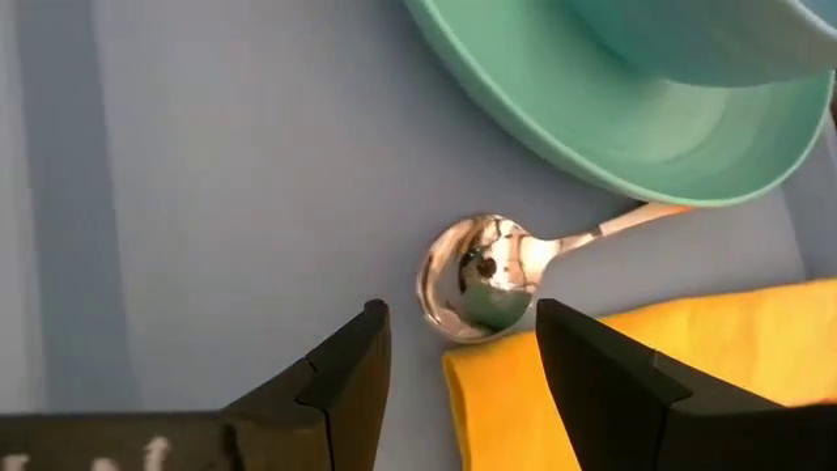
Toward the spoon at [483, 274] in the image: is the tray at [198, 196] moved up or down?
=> down
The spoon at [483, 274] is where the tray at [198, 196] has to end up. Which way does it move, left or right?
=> right
